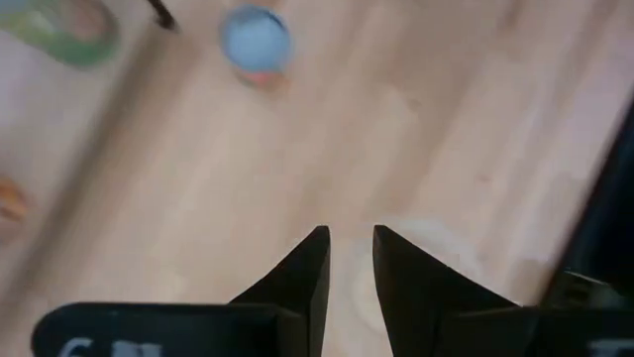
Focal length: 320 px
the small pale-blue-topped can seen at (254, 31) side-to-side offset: Left 3 inches.
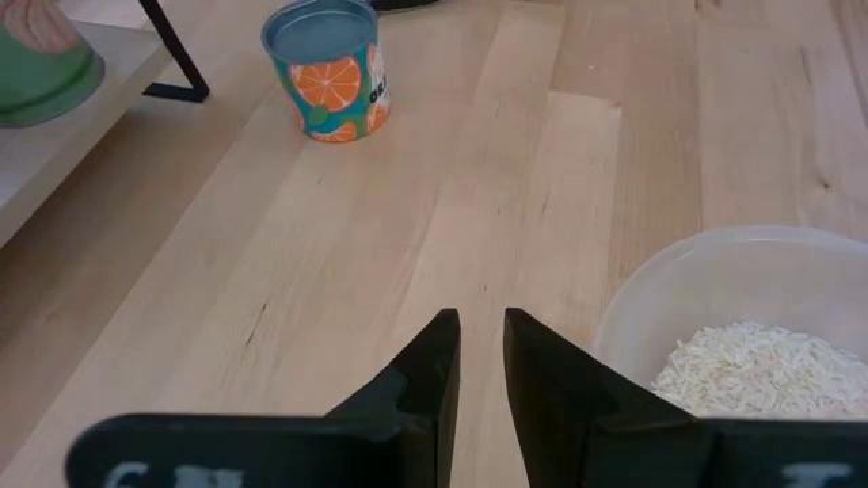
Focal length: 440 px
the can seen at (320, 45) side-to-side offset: Left 3 inches.
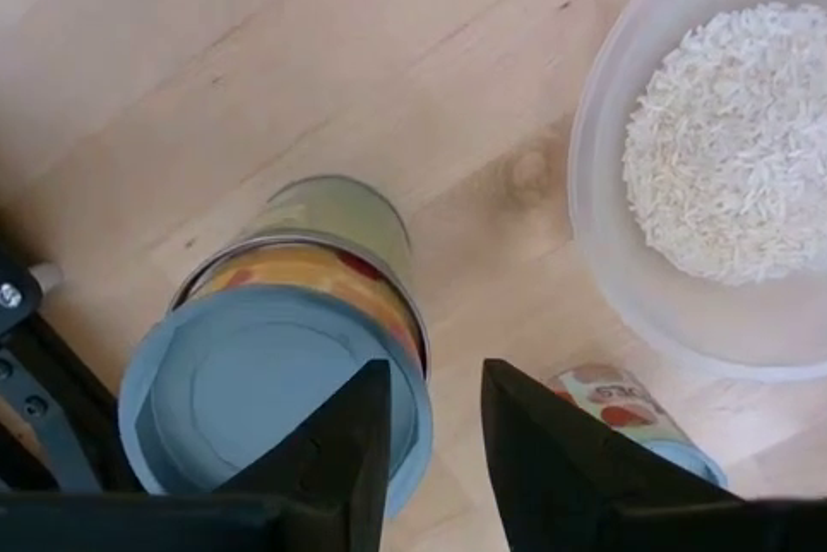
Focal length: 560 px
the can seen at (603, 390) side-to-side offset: Right 3 inches.
